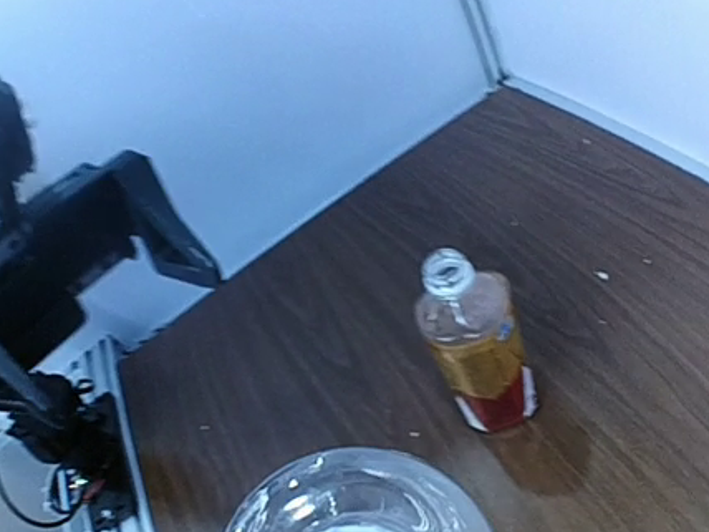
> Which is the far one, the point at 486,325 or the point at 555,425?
The point at 555,425 is the more distant one.
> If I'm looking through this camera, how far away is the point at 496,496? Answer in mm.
The point at 496,496 sits about 419 mm away.
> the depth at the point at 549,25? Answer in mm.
That's 661 mm.
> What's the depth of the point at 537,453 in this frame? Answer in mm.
Roughly 429 mm.
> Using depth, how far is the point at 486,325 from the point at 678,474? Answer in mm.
They're about 203 mm apart.
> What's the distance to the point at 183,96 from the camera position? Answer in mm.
Roughly 657 mm.
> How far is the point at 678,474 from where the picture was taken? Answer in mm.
Roughly 364 mm from the viewpoint.
